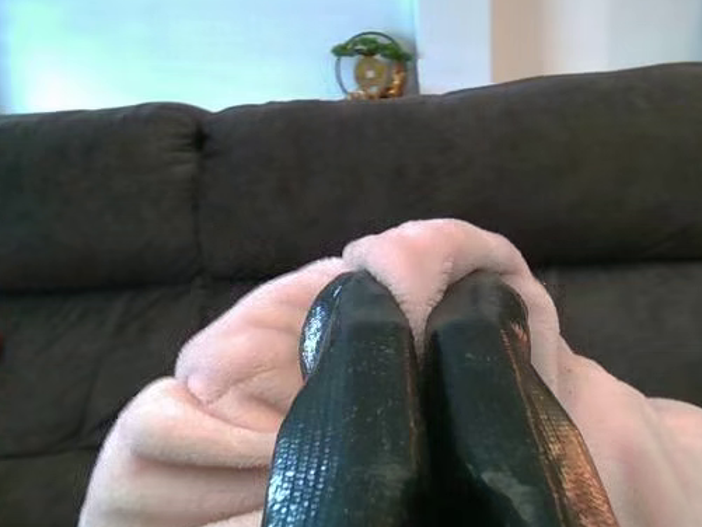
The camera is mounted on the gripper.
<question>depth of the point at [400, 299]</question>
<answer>8.4 centimetres</answer>
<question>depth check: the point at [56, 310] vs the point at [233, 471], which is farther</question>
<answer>the point at [56, 310]</answer>
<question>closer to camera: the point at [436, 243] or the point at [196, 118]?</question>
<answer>the point at [436, 243]</answer>
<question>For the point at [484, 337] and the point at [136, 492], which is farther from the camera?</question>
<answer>the point at [136, 492]</answer>
